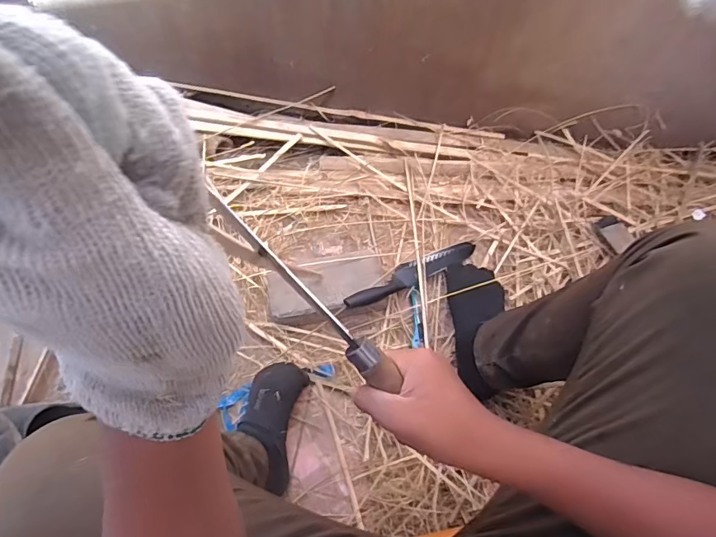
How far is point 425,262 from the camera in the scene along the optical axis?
84.8 cm

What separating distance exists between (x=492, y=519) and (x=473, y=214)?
0.600 meters

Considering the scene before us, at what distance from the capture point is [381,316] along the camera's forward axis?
0.844 meters

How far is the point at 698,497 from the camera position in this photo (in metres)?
0.309

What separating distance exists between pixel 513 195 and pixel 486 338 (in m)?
0.338

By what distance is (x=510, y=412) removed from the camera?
2.508 ft

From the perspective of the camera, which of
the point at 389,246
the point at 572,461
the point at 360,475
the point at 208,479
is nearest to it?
the point at 208,479

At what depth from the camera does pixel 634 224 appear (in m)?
0.857

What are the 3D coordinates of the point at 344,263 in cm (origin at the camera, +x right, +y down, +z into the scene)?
(-2.7, -0.7, 82.2)

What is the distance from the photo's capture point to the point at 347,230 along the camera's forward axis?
36.40 inches

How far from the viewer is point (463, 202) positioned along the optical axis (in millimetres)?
920

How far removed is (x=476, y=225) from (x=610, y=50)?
347 mm

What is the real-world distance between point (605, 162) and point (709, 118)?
0.180m

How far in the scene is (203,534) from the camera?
9.13 inches

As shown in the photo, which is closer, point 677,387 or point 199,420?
point 199,420

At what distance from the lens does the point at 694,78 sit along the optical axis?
2.610 ft

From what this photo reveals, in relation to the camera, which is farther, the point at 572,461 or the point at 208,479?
the point at 572,461

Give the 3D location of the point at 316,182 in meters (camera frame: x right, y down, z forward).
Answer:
(-0.087, -0.171, 0.935)

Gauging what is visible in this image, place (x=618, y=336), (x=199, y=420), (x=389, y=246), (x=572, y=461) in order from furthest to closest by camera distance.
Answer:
(x=389, y=246) > (x=618, y=336) > (x=572, y=461) > (x=199, y=420)

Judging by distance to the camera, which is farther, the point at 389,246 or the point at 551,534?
the point at 389,246

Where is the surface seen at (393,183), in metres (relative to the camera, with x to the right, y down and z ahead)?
(0.069, -0.167, 0.933)

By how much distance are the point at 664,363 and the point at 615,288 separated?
80 millimetres

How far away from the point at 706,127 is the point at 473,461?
86.1 centimetres
